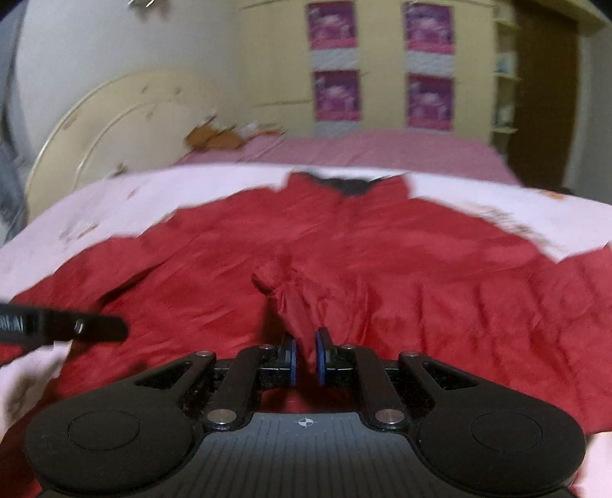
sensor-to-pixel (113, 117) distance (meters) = 1.00
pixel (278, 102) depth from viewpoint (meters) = 2.15
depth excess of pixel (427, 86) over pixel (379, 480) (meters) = 1.71
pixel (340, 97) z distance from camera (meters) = 2.01
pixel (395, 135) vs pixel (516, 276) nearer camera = pixel (516, 276)
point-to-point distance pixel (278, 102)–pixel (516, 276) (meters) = 2.40
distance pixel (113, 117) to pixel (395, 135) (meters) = 1.61
